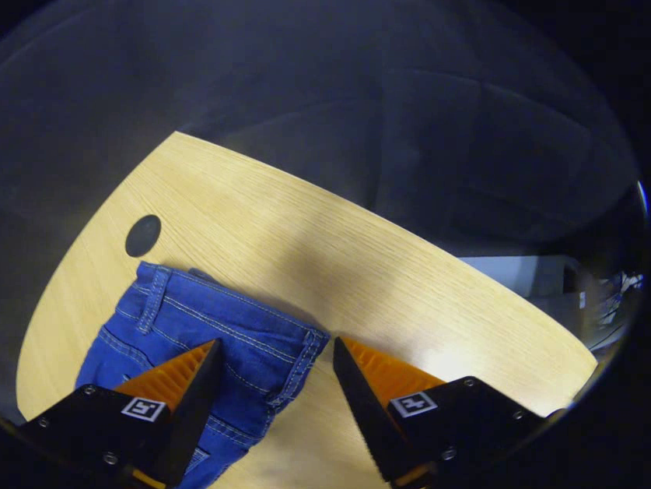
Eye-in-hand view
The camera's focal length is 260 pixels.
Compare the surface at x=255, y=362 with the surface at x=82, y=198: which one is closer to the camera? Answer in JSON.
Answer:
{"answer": "surface at x=255, y=362"}
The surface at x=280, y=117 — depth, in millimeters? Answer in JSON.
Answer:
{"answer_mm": 383}
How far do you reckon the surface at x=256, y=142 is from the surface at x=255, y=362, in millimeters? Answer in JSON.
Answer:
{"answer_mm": 390}
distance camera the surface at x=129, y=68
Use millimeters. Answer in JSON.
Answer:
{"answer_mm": 142}
